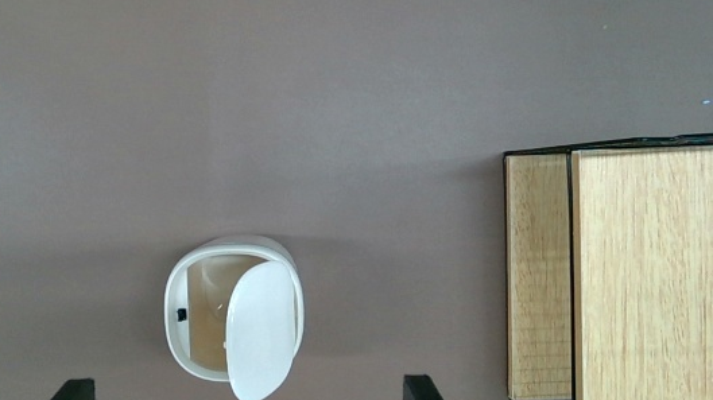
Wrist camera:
How far ahead along the tool axis is the lid from the TCP in millimeters?
about 324 millimeters
